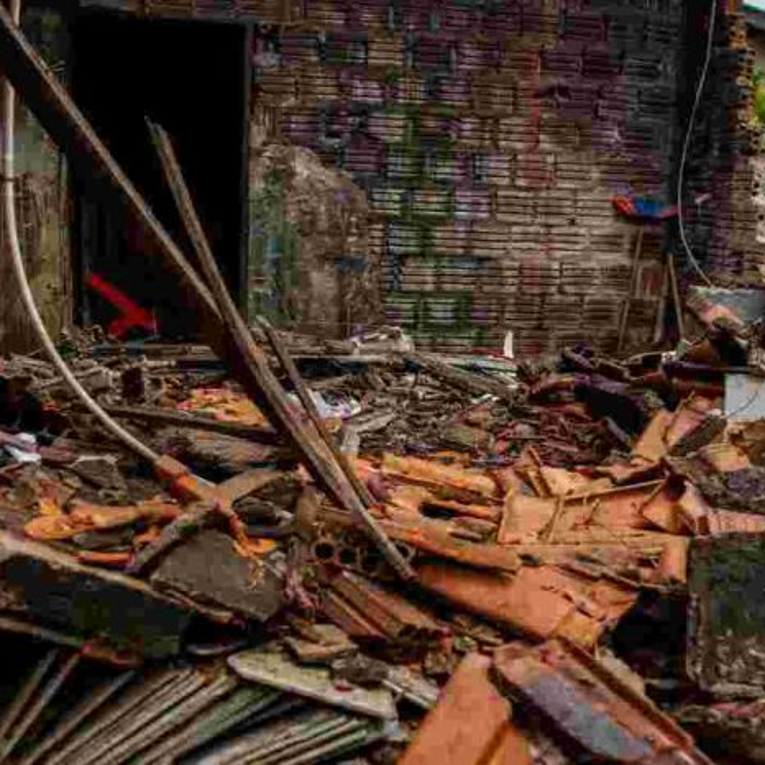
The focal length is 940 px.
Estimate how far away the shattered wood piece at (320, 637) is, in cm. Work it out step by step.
Endpoints: (284, 637), (357, 650)
Actual size ~ 26.4 cm
Size in the image = sqrt((357 - 284)**2 + (650 - 637)**2) = 74 px
Depth = focal length * actual size / size in the image = 940 * 26.4 / 74 = 335.4 cm
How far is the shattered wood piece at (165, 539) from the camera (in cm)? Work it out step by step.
Endpoints: (126, 572), (211, 506)
Actual size ~ 38.5 cm
Size in the image = sqrt((211 - 126)**2 + (572 - 506)**2) = 108 px
Depth = focal length * actual size / size in the image = 940 * 38.5 / 108 = 335.1 cm
